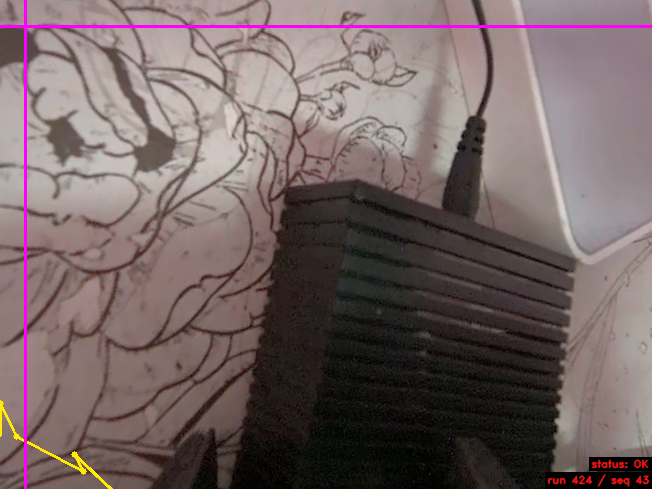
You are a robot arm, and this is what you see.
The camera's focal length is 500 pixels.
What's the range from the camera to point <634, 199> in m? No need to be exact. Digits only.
0.14

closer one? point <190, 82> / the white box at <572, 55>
point <190, 82>

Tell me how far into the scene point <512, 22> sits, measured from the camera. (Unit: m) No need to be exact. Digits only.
0.12

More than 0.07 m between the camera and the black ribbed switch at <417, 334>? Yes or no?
Yes.

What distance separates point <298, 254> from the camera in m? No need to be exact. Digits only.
0.10

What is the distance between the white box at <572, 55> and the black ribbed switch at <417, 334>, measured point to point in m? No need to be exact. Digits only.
0.09

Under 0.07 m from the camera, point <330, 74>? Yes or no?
No.

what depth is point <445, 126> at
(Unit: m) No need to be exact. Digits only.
0.14

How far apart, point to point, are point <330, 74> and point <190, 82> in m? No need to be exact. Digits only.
0.03

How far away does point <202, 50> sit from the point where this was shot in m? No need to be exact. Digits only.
0.10

